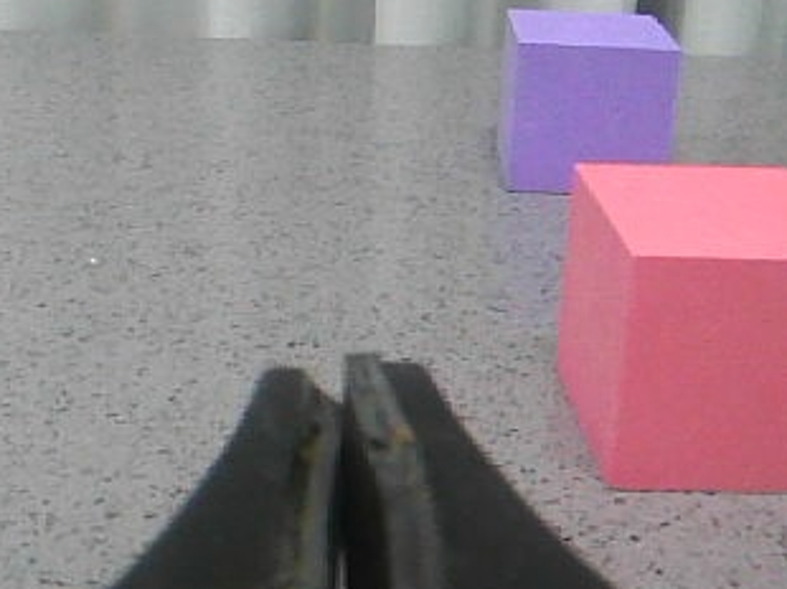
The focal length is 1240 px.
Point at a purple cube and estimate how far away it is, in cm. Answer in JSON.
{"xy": [592, 79], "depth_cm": 46.4}
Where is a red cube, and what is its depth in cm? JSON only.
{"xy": [727, 295], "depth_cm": 27.4}
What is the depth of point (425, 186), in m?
0.480
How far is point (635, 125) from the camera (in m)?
0.471
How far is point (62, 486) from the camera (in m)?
0.284
